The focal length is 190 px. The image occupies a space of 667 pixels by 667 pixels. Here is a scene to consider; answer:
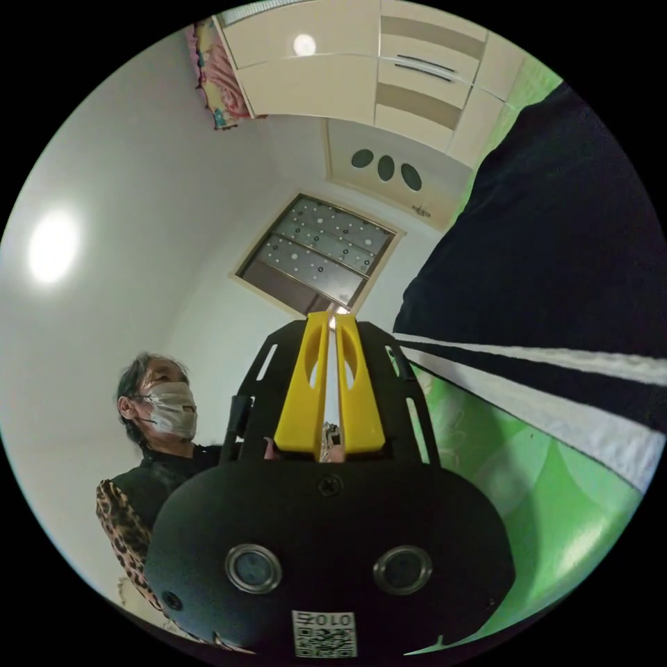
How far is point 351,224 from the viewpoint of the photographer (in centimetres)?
242.2

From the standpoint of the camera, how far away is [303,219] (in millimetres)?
2484

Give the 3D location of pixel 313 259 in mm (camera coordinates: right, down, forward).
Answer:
(-299, -1090, 2452)

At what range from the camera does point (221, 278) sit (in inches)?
95.59

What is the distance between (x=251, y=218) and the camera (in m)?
2.473

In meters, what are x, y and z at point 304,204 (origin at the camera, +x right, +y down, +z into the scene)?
(-0.462, -2.051, 2.484)

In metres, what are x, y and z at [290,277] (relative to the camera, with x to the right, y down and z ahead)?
(-0.591, -0.843, 2.456)

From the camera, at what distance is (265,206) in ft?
8.118

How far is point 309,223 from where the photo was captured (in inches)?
97.47

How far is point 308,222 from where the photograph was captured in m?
2.477

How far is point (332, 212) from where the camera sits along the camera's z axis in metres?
2.452

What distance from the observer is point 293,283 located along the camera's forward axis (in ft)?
8.029
